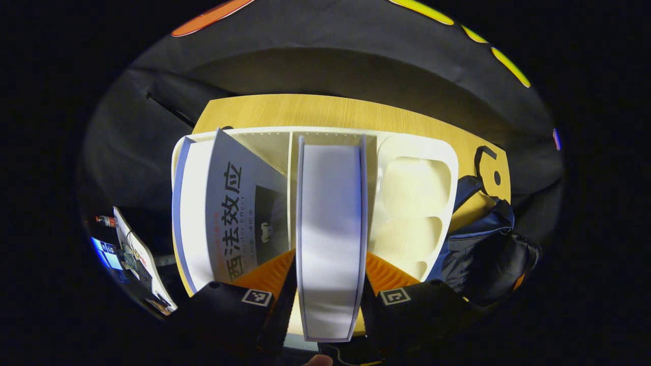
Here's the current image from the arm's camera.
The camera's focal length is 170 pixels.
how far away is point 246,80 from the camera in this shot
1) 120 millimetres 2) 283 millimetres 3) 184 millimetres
2
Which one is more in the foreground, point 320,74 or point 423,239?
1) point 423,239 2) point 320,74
1
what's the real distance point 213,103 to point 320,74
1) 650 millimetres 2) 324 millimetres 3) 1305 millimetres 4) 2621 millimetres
2
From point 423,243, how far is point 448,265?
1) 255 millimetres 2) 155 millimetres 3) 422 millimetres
1
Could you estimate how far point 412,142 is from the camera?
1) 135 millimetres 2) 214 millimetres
1
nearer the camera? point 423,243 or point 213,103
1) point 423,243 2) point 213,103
1
